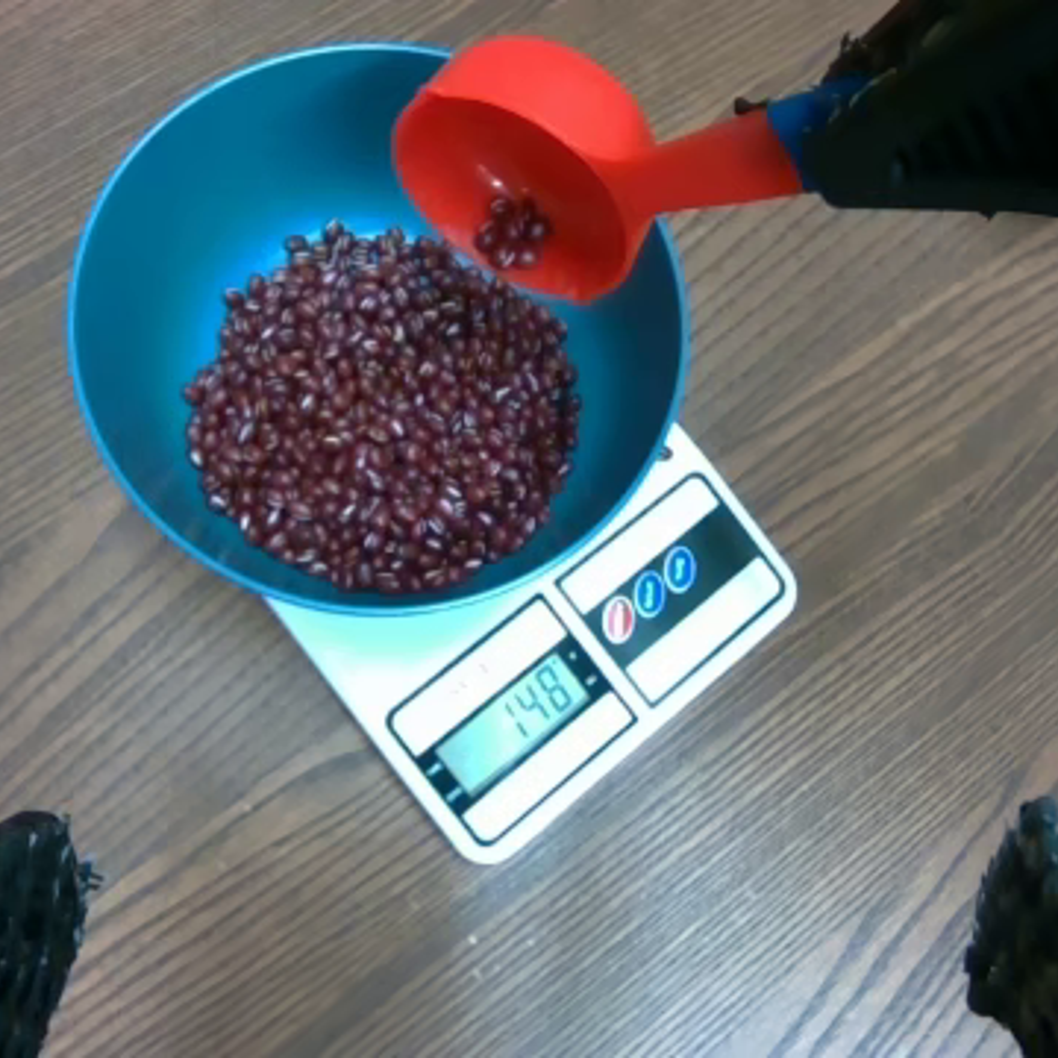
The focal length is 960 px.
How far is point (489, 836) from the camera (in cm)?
31.3
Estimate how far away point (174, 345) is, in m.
0.298
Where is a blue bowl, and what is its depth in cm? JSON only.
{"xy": [260, 163], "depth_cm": 29.6}
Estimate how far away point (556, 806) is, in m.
0.319
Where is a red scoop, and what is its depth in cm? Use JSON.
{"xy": [521, 127], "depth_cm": 20.3}
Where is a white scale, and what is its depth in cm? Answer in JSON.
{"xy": [506, 692], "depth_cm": 32.2}
